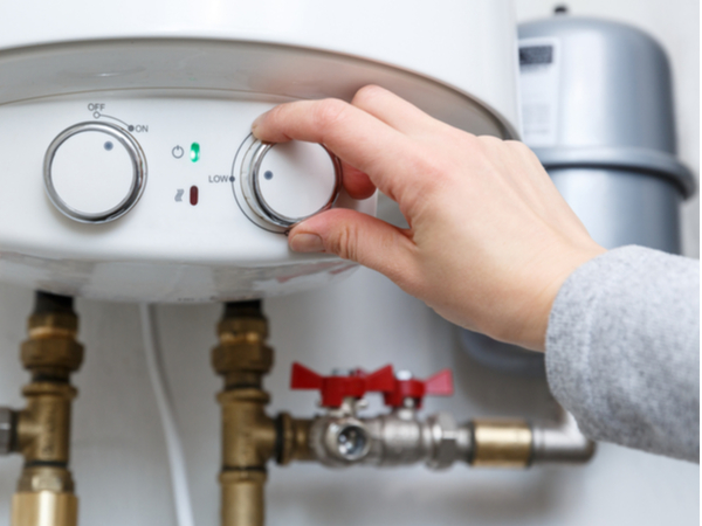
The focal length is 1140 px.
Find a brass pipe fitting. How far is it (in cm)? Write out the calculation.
Location: (502, 443)
Edge pixels: (474, 443), (532, 443)
Span in pixels = 532 - 474 = 58 px
True span ~ 3.2 cm
Depth = focal length * true span / span in pixels = 1140 * 3.2 / 58 = 62.9 cm
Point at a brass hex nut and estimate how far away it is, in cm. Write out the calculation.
Location: (52, 353)
Edge pixels: (20, 353), (83, 354)
Span in pixels = sqrt((83 - 20)**2 + (354 - 353)**2) = 63 px
True span ~ 3.3 cm
Depth = focal length * true span / span in pixels = 1140 * 3.3 / 63 = 59.7 cm
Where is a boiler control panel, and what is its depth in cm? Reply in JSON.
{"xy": [140, 195], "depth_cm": 44.9}
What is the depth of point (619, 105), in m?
0.619
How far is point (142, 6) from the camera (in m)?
0.421
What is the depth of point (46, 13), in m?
0.425
